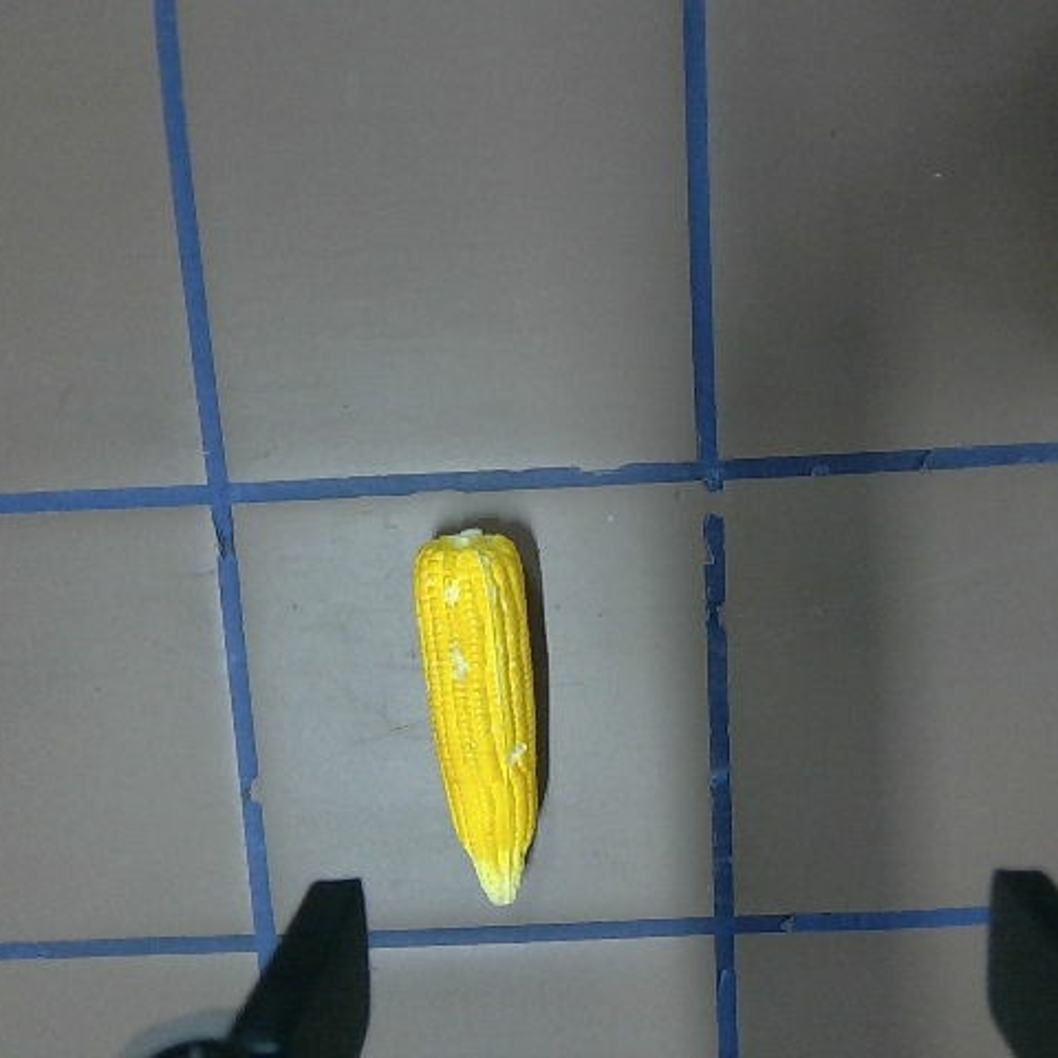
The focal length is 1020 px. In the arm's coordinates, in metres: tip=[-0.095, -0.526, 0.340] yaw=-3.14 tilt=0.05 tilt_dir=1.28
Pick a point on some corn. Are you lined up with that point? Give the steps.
Corn: pixel (468, 583)
Going straight down, the gripper lands at: (626, 540)
Gap right in the picture ≈ -0.072 m
Gap up in the picture ≈ -0.012 m
Picture right, in the arm's axes = (cos(yaw), sin(yaw)) = (cos(-3.14), sin(-3.14)) = (-1.000, -0.002)
Picture up, in the arm's axes = (-sin(yaw), cos(yaw)) = (0.002, -1.000)
Move = gap right × picture right + gap up × picture up = -0.072 × (-1.000, -0.002) + (-0.012) × (0.002, -1.000) = (0.072, 0.012) m
Goal = tip + move = (-0.095, -0.526) + (0.072, 0.012) = (-0.023, -0.514) m
Length of the move = √(0.072² + 0.012²) = 0.073 m
Lined up (within 0.02 m)? 0.073 ≥ 0.02, so no
